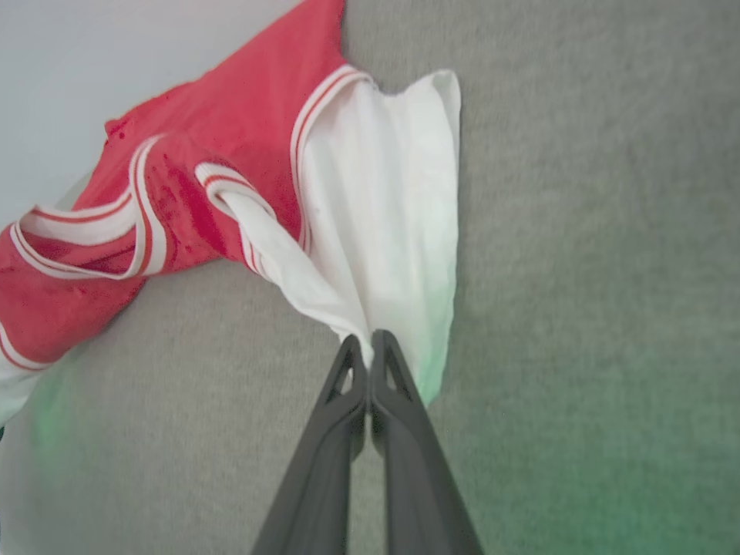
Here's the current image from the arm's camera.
Q1. Estimate the distance between the camera and pixel (102, 466). No need to be exact. Spell it out.
A1. Thirty centimetres

Q2. hey which is further back, pixel (488, 454) or pixel (223, 354)
A2. Pixel (223, 354)

Q3. Tell me the distance from the viewpoint to pixel (595, 321). No need to be exact. Spell it out.
A3. Twelve centimetres

Q4. Tell me the distance from the camera to pixel (485, 260). No need to be exact. Spell it out.
A4. Fifteen centimetres

Q5. how far away is pixel (609, 388) from pixel (501, 467)
No need to be exact. Spell it out.
A5. Four centimetres

Q6. Please determine how far apart pixel (485, 260) and pixel (595, 321) are. No need to be exact. Spell it out.
A6. Four centimetres

Q7. Checking: how far is pixel (609, 388) from my camera right now? No need to be exact. Spell it out.
A7. Twelve centimetres

